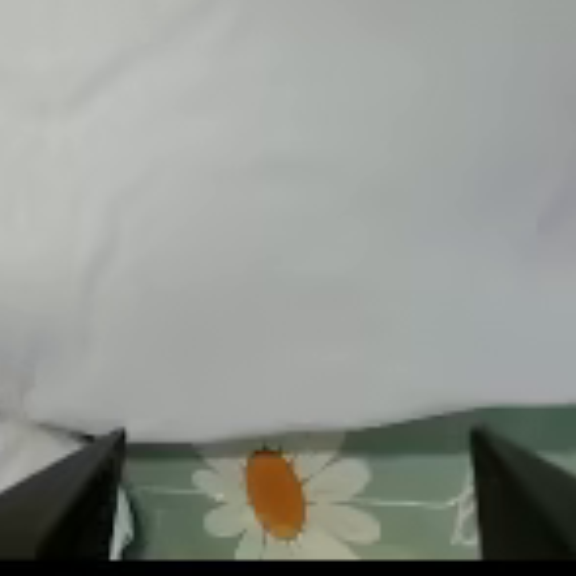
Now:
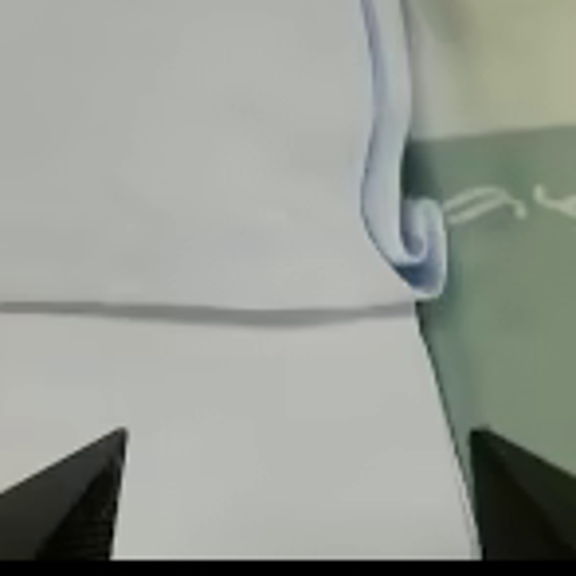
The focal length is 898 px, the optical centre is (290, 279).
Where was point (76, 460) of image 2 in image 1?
on the gripper
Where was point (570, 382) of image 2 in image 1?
out of view
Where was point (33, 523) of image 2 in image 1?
on the gripper
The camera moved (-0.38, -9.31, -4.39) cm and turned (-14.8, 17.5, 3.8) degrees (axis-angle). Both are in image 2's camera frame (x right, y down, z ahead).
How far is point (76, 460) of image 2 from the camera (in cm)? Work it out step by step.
Same point in image 1: it moves with the camera, so can't triangulate
Depth ~ 17.3 cm
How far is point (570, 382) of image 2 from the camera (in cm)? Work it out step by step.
Same point in image 1: out of view, so can't triangulate
Depth ~ 25.4 cm
